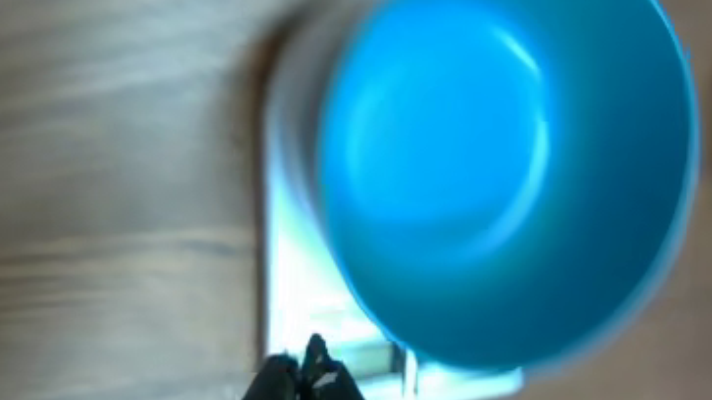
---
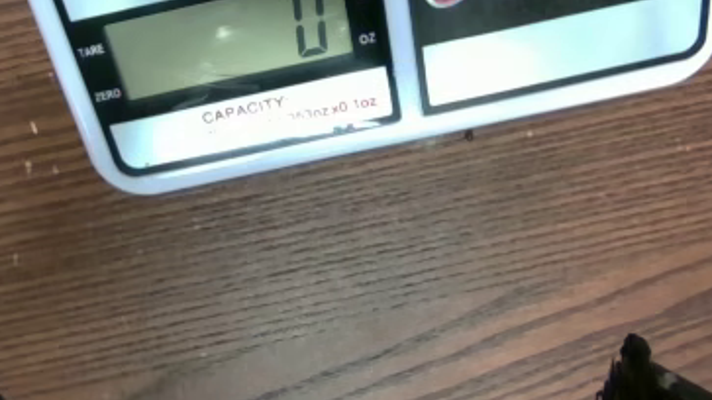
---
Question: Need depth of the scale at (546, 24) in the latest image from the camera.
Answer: Looks like 14.6 centimeters.

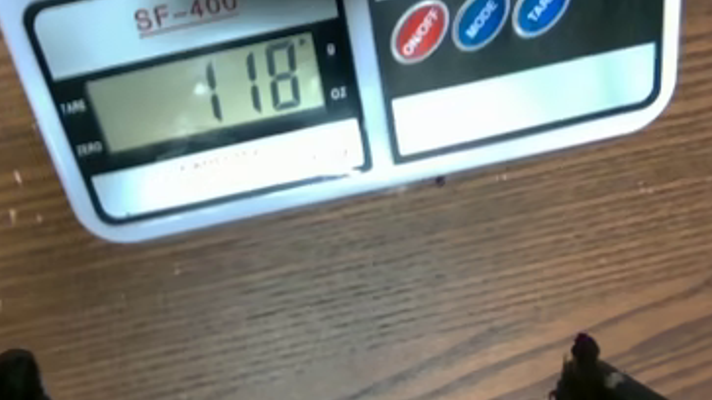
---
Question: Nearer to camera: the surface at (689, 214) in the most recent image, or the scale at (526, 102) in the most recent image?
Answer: It looks like the scale at (526, 102) in the most recent image is nearer.

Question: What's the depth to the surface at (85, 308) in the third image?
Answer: Somewhere near 17.7 centimeters.

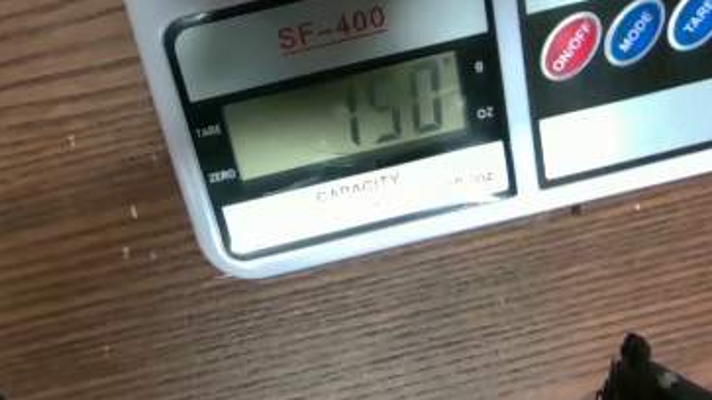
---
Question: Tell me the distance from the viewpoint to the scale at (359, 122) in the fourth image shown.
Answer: Estimated at 14.0 centimeters.

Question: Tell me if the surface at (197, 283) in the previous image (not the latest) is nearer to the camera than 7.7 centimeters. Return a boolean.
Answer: false

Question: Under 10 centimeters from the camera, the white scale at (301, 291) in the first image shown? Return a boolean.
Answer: false

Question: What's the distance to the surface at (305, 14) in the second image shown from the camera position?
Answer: It's 13.7 centimeters away.

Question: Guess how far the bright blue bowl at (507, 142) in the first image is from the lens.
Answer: I'd estimate 31.0 centimeters.

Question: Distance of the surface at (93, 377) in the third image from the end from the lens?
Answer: It's about 18.7 centimeters away.

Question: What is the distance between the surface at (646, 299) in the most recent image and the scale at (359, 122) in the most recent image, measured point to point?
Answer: About 9.7 centimeters, straight-line.

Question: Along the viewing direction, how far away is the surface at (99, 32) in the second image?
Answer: Roughly 13.2 centimeters.

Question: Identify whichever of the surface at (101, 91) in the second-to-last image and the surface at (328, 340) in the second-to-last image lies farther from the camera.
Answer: The surface at (328, 340) in the second-to-last image is more distant.

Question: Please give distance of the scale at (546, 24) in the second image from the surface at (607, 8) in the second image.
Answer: I'd say 1.4 centimeters.

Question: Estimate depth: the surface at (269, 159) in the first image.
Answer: I'd say 28.7 centimeters.

